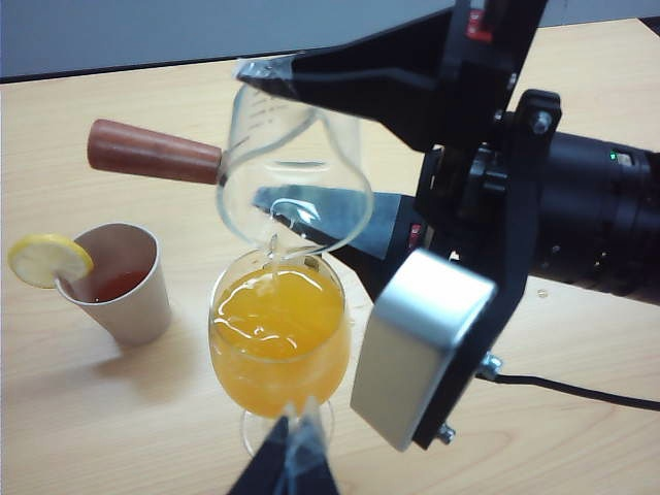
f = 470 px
Along the camera's viewing axis, the brown wooden cylinder at (155, 153) is 171 millimeters out.
Measured in 3D, the distance from the brown wooden cylinder at (155, 153) to the goblet at (275, 339) is 102 millimeters.
By my estimate, the spot at pixel (312, 96) is 162 millimeters from the camera.
Along the camera's viewing axis, the paper cup at (120, 285) is 413 millimeters out.
Out of the spot at pixel (452, 79) and the goblet at (275, 339), closest to the camera is the spot at pixel (452, 79).
The scene depth at the spot at pixel (377, 113) is 154 millimeters.
The spot at pixel (601, 369) has a depth from the camera of 429 millimeters.
A string stretched from the spot at pixel (601, 369) to the paper cup at (120, 285) would measure 439 millimeters.
